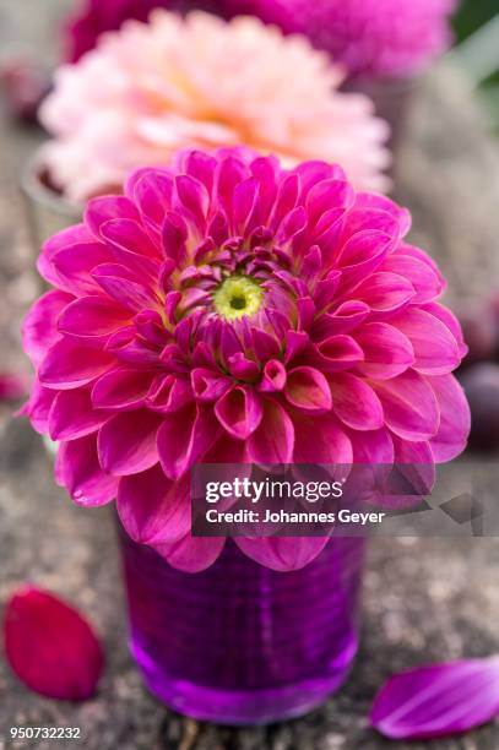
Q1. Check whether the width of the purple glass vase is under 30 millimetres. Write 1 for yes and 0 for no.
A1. 0

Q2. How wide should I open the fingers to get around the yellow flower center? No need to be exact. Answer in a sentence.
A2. The breadth of the yellow flower center is about 11 millimetres.

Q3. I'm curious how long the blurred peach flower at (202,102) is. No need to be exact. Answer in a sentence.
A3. The actual length of the blurred peach flower at (202,102) is close to 101 millimetres.

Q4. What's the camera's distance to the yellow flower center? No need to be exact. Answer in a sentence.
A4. The yellow flower center has a depth from the camera of 343 millimetres.

